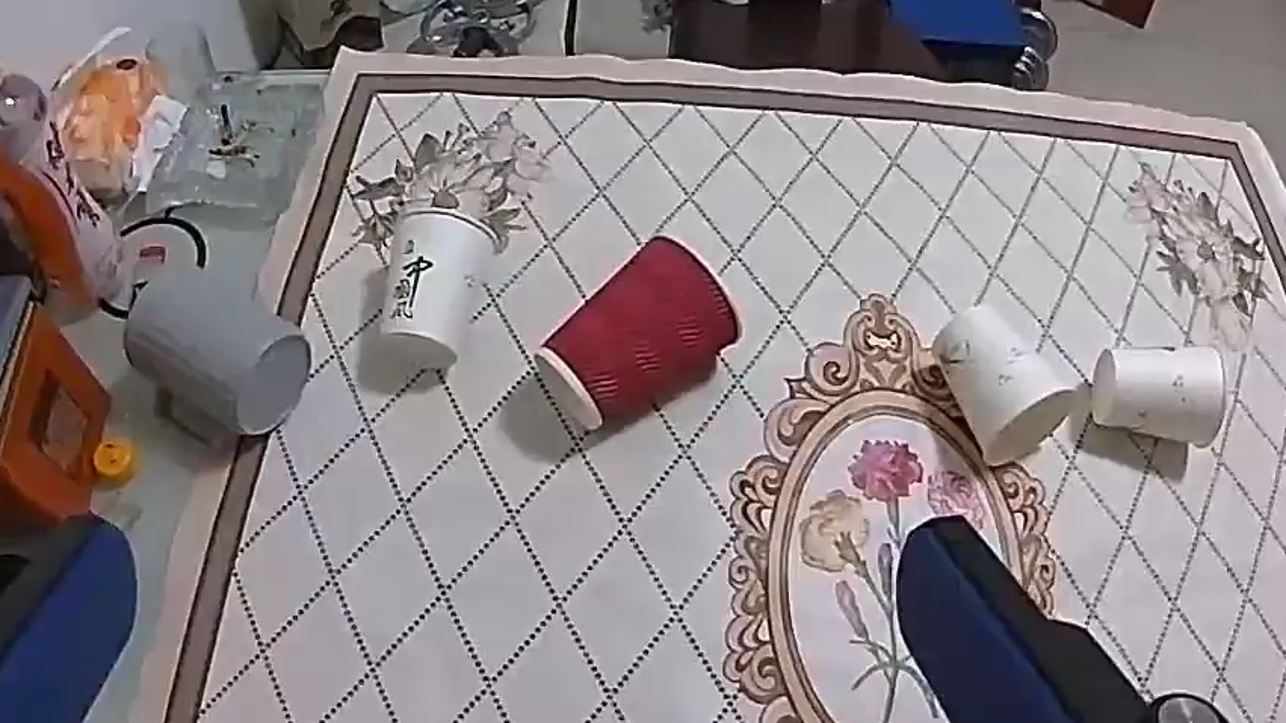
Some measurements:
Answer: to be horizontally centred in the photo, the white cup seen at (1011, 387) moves left.
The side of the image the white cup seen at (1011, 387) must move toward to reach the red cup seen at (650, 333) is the left.
